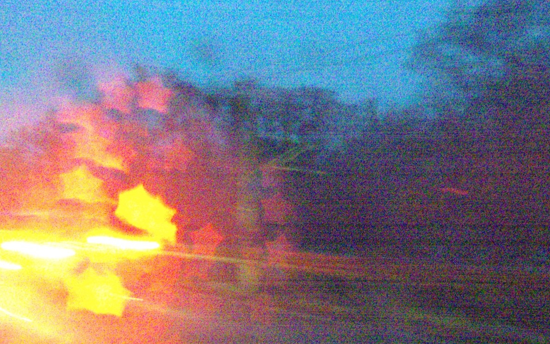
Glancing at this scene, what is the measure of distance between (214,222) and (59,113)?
31676 millimetres

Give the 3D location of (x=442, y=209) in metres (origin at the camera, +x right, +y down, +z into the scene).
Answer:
(8.56, 1.88, 23.30)

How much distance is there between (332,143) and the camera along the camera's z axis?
177 ft

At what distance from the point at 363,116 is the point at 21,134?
48.3m

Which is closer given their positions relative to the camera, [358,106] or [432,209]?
[432,209]

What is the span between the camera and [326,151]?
177ft

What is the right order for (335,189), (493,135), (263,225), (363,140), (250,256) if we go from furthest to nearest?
(363,140) → (263,225) → (335,189) → (493,135) → (250,256)

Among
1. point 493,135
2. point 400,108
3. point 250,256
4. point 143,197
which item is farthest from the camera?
point 143,197

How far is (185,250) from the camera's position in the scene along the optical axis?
6078 mm

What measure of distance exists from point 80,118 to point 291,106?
23.7 m

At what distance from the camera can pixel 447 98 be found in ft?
111

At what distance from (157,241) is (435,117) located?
36058 mm

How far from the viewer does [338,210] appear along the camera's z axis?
3420 cm

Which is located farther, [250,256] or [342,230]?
[342,230]

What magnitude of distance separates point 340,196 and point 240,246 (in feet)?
96.4

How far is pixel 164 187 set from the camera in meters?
49.7

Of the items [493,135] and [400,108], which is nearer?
[493,135]

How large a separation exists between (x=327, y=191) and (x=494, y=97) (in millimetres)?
15466

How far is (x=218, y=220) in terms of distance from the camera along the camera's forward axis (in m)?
47.0

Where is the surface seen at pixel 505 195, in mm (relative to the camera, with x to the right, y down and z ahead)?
(12381, 1205, 24374)

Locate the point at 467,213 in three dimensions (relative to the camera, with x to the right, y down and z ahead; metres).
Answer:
(11.17, 2.33, 26.31)

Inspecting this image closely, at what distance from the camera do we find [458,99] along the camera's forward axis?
114ft

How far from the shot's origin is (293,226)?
135 ft
